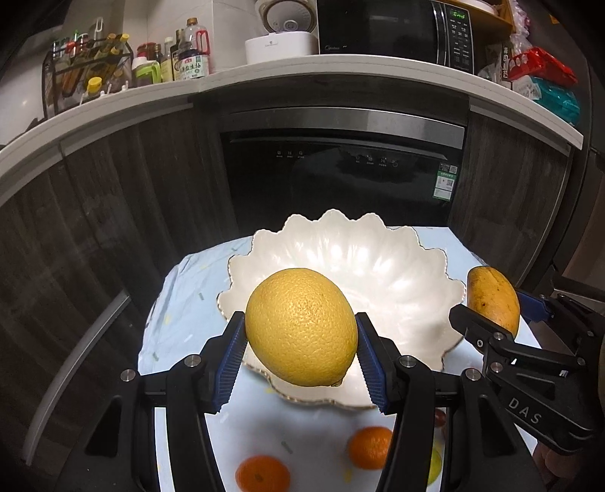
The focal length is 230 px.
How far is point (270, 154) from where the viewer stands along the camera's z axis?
531mm

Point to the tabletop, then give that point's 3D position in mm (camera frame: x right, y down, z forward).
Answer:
(181, 340), at (-152, 107, 257)

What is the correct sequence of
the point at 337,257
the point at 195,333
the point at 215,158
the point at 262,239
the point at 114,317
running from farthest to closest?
the point at 215,158
the point at 114,317
the point at 337,257
the point at 262,239
the point at 195,333

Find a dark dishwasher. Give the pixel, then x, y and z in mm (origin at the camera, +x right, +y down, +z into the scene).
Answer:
(340, 170), at (92, -197, 500)

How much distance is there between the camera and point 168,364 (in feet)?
0.746

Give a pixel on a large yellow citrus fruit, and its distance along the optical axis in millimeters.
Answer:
(300,325), 89 millimeters

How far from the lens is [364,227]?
348mm

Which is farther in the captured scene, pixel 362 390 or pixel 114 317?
pixel 114 317

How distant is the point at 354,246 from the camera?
1.158ft

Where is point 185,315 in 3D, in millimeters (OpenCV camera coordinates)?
(-160, 81, 289)

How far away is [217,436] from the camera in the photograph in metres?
0.171

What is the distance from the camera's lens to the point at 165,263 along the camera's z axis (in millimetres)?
513

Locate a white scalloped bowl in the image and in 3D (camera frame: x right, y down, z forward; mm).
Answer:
(377, 264), at (118, 11, 337)

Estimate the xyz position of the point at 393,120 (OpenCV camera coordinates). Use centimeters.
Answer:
(18.9, -27.5, 38.3)

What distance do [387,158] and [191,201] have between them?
0.499 meters

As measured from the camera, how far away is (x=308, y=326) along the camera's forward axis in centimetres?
8.9

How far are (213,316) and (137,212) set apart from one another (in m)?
0.314

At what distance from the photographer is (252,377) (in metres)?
0.228

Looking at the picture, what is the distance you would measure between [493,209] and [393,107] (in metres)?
0.328

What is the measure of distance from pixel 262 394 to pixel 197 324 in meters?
0.131

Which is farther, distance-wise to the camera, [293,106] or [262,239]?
[293,106]
